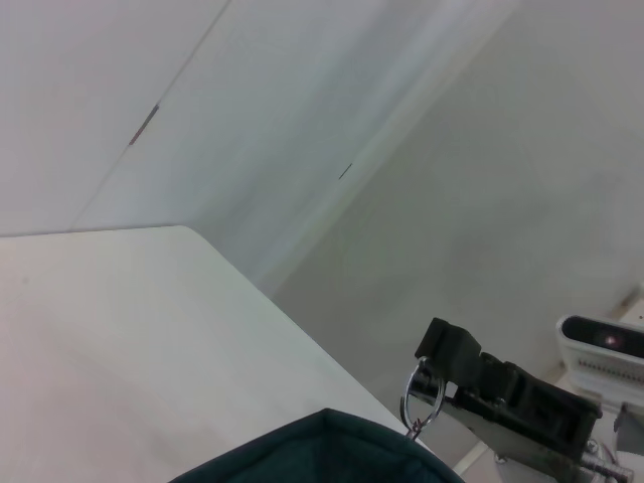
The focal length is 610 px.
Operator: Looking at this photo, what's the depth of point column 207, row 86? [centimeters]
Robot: approximately 55.6 cm
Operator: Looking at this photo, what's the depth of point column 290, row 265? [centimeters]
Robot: approximately 152.6 cm
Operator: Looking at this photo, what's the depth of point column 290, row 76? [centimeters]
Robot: approximately 68.0 cm
